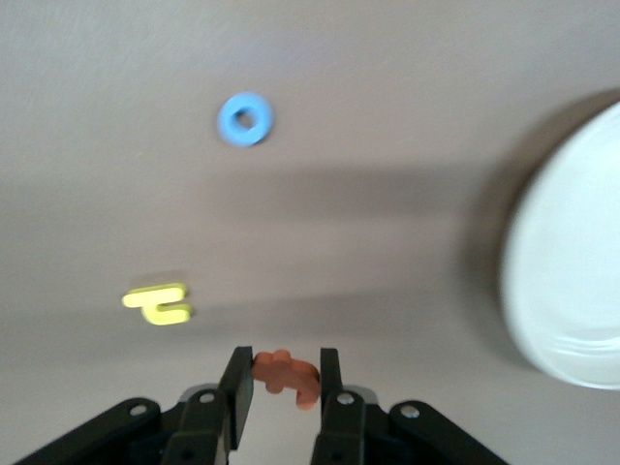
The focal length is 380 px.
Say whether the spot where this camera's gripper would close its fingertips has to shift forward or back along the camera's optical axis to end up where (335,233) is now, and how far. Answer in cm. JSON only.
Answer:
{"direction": "forward", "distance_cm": 5.9}

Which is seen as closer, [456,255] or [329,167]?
[329,167]

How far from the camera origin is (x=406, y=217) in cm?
22.4

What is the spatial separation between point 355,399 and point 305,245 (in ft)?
0.386

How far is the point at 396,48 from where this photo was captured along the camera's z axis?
19.5cm

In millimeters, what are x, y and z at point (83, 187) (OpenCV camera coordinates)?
(-124, -25, 201)

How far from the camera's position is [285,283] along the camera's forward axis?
0.230 m

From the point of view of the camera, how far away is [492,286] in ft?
0.798

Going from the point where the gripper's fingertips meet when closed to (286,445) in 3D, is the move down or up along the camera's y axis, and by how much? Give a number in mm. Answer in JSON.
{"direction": "down", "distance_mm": 93}

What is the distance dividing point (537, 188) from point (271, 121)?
0.150 m

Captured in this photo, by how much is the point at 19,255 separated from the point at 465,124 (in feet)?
0.858

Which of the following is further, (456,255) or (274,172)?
(456,255)

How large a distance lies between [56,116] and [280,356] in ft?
0.541

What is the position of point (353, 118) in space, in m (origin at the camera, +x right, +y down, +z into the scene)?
(0.022, -0.063, 0.204)

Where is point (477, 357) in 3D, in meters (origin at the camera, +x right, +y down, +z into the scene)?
(0.115, 0.087, 0.260)

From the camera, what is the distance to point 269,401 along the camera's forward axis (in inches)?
10.07

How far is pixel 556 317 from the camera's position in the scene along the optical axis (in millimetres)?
251

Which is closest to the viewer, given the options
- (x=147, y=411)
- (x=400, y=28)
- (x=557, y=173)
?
(x=147, y=411)

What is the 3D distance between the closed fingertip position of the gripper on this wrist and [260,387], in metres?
0.100

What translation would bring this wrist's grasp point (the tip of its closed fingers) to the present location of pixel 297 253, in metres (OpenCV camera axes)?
(0.002, -0.048, 0.061)

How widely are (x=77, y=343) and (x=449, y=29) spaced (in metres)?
0.280

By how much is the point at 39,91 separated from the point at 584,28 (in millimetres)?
286

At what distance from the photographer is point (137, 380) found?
241 millimetres

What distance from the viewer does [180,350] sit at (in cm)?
23.7

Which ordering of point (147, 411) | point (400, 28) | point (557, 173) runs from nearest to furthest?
point (147, 411), point (400, 28), point (557, 173)

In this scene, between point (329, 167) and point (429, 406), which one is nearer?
point (429, 406)

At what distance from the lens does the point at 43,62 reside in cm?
18.2
